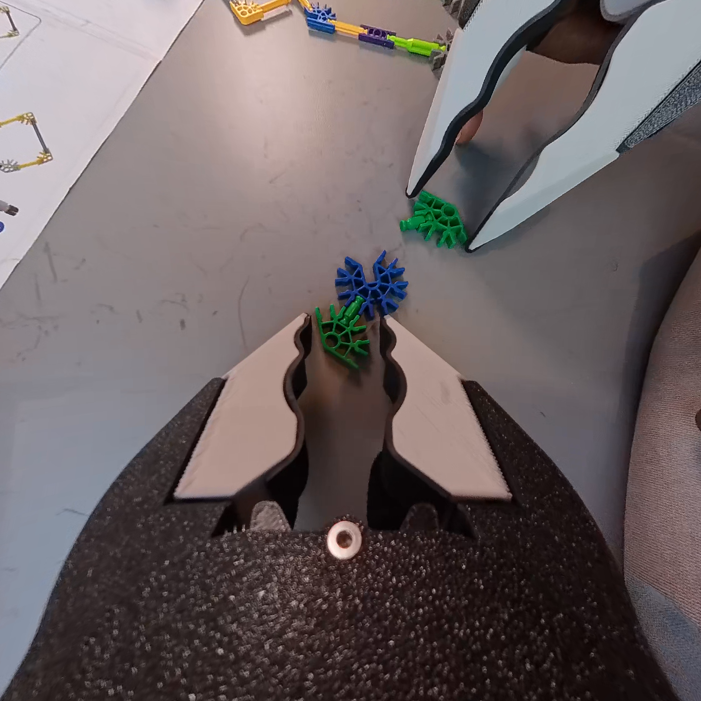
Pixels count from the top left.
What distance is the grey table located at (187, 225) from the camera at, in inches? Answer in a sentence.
The estimated depth of the grey table located at (187, 225) from the camera is 6.3 in.
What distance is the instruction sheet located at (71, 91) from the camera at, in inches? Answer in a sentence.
The estimated depth of the instruction sheet located at (71, 91) from the camera is 6.6 in.
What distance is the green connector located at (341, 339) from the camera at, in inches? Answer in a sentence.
The estimated depth of the green connector located at (341, 339) from the camera is 5.9 in.
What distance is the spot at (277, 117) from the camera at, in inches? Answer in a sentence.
The estimated depth of the spot at (277, 117) from the camera is 6.9 in.
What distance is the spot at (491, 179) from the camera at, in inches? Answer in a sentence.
The estimated depth of the spot at (491, 179) from the camera is 7.0 in.
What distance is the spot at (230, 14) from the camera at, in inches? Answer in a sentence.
The estimated depth of the spot at (230, 14) from the camera is 7.3 in.
